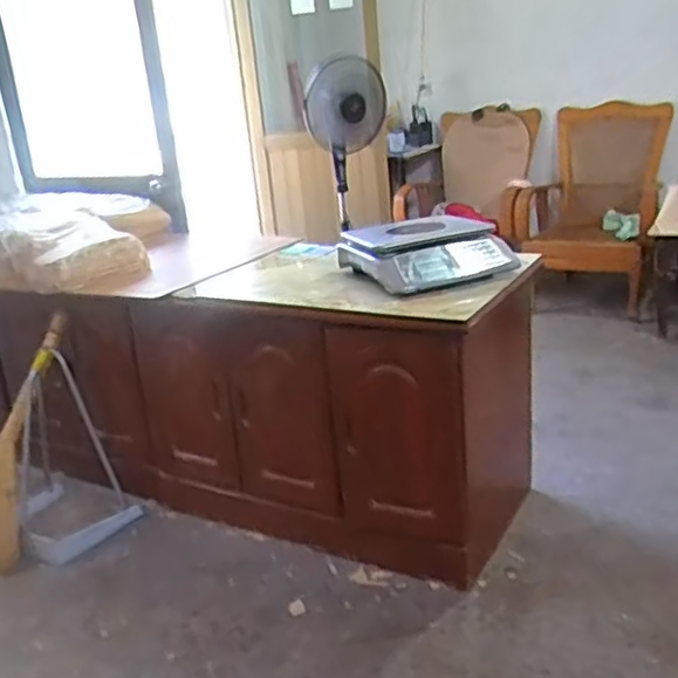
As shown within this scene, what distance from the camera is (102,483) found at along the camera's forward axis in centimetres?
238.9

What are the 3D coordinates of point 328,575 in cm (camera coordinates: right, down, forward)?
(-2.5, 59.6, 188.4)

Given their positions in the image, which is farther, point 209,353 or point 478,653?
point 209,353

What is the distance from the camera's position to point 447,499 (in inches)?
67.02

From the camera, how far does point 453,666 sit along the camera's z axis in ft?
5.06

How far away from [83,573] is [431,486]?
3.241ft

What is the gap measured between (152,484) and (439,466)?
3.316 ft

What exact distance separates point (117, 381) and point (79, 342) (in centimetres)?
16.1

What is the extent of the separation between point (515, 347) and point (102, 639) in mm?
1265

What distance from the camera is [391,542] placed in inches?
71.75

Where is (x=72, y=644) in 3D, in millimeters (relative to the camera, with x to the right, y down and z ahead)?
(-619, 710, 1772)

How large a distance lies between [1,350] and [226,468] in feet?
3.22

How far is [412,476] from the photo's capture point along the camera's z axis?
1717 millimetres

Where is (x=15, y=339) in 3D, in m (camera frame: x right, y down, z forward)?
(-1.073, -0.001, 2.521)

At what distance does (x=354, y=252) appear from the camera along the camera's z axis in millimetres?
1824

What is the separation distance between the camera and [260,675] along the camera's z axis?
1.59 m

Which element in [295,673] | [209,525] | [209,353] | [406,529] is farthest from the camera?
[209,525]

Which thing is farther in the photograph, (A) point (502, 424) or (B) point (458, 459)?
(A) point (502, 424)

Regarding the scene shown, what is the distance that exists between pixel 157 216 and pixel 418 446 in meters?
1.45

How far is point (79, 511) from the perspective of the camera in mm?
2326

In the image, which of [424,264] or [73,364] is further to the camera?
[73,364]

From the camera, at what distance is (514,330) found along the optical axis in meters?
1.99

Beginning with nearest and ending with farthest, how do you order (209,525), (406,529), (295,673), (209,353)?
(295,673)
(406,529)
(209,353)
(209,525)
